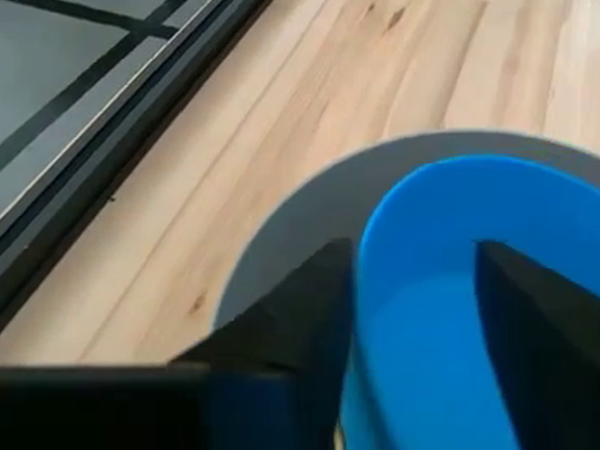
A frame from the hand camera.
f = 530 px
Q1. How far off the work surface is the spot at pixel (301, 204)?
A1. It's 0.056 meters up.

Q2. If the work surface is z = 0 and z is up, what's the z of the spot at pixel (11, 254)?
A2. Its height is 0.017 meters.

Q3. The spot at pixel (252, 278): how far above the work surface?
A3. Its height is 0.054 meters.

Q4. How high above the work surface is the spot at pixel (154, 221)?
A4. It's 0.000 meters up.

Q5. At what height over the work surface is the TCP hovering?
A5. The tips are 0.096 meters up.

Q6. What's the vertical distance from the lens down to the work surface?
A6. It's 0.191 meters up.

